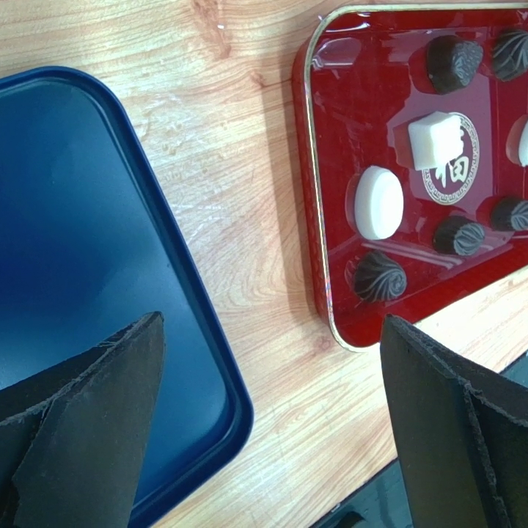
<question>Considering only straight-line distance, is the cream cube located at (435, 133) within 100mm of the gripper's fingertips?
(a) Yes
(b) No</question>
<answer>b</answer>
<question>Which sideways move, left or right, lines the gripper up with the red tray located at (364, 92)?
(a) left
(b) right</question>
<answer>b</answer>
